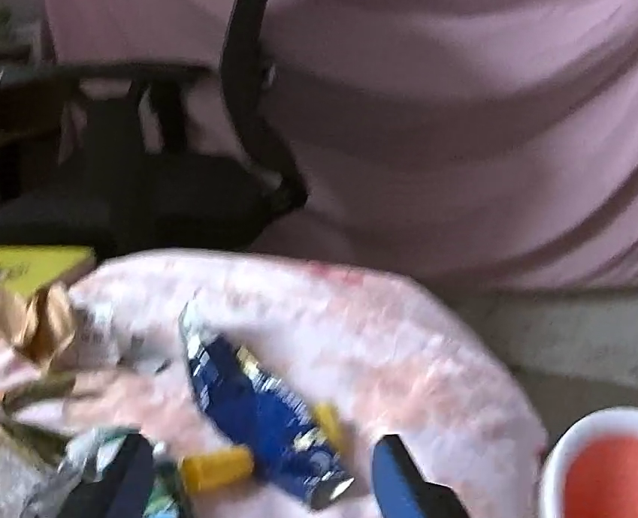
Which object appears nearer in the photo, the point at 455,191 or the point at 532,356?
the point at 455,191

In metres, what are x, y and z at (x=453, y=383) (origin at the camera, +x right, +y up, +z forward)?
(0.082, -0.072, 0.262)

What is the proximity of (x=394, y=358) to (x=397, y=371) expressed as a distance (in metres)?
0.01

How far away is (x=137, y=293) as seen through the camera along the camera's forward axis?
312 mm

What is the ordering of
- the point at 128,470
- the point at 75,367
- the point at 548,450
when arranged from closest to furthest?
the point at 128,470 < the point at 75,367 < the point at 548,450

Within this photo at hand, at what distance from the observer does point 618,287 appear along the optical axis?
1.01 metres

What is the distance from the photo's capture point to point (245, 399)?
229 mm

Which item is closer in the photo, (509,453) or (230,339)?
(509,453)

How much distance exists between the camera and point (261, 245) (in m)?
1.08

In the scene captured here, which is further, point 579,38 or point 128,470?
point 579,38

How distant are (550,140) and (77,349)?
101.0 cm

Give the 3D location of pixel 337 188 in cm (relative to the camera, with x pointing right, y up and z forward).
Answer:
(4.1, 15.7, 101.9)

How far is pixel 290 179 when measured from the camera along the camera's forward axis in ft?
2.41

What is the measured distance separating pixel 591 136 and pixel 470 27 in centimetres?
35.6

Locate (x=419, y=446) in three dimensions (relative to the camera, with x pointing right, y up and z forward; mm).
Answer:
(52, -90, 211)

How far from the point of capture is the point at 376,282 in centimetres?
38.2

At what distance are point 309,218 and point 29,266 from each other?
745mm

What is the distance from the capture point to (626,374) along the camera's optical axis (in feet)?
3.70

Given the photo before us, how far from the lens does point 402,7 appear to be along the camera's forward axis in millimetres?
867

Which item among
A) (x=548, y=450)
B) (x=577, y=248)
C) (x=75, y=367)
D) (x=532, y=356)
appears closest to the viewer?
(x=75, y=367)

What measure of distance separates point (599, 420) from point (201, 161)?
81.3cm

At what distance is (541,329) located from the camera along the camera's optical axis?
1129mm

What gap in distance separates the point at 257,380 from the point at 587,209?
3.174 feet
